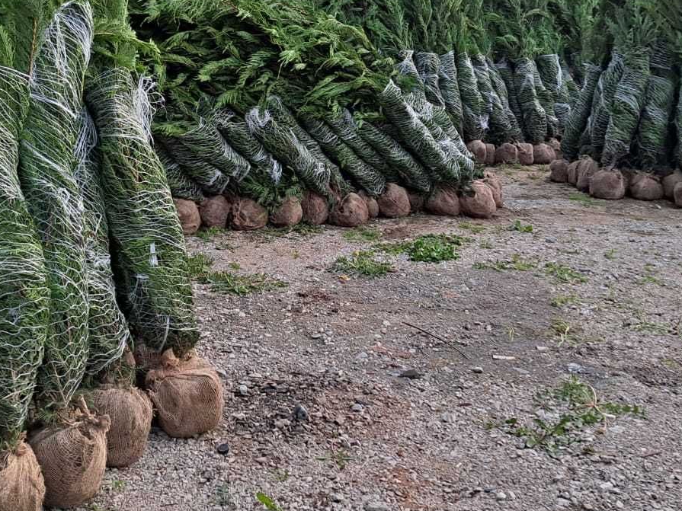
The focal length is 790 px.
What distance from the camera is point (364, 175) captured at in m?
6.36

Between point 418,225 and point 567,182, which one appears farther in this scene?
point 567,182

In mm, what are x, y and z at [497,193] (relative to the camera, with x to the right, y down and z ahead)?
(1394, -554, 6972)

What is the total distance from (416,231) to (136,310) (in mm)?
3609

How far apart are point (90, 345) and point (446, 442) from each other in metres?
1.41

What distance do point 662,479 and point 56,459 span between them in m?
2.10

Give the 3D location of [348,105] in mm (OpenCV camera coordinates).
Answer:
(61, -1207, 6246)

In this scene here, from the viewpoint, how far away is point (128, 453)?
2797 millimetres

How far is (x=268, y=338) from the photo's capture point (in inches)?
160

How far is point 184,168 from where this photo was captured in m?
5.81

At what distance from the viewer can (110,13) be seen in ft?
9.46

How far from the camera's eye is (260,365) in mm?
3742

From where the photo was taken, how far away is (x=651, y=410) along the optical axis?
3.47m

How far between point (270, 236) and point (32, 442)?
3.51m

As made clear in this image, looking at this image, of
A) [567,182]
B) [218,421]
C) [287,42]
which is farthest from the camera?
[567,182]

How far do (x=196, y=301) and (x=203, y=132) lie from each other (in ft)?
5.22

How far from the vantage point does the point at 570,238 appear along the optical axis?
242 inches

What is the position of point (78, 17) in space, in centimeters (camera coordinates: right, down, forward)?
(-89, -81, 262)

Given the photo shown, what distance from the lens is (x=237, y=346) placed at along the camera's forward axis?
3.95m

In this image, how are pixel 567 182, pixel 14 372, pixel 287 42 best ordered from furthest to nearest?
pixel 567 182 > pixel 287 42 > pixel 14 372

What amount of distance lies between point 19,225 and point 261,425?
129 cm

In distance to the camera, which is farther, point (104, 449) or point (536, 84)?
point (536, 84)
